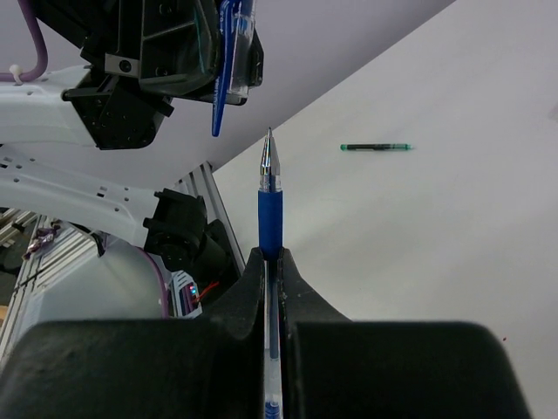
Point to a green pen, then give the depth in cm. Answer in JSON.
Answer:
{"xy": [375, 147], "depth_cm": 53.0}

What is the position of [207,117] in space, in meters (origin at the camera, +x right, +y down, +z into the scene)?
(-0.146, -0.195, 0.714)

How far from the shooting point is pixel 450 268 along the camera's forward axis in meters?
0.366

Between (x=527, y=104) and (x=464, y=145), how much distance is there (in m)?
0.096

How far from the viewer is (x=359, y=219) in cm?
46.5

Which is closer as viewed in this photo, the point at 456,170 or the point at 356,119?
the point at 456,170

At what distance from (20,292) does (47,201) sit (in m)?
0.579

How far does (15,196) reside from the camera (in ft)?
1.242

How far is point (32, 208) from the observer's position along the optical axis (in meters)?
0.392

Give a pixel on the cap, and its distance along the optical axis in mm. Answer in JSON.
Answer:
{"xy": [228, 59], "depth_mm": 116}

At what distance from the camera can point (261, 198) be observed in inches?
5.55

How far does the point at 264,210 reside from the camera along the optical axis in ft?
0.463

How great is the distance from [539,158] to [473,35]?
313 mm

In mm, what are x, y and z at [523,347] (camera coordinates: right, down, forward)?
(214, 119, 295)

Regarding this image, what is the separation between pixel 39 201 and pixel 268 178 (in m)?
0.365

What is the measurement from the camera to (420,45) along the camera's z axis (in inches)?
25.29

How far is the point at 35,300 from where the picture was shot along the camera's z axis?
2.455ft

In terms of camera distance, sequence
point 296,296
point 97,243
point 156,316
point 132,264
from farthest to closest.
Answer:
point 97,243
point 132,264
point 156,316
point 296,296

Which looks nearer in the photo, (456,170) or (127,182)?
(456,170)

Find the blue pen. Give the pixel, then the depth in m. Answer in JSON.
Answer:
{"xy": [270, 199], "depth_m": 0.140}
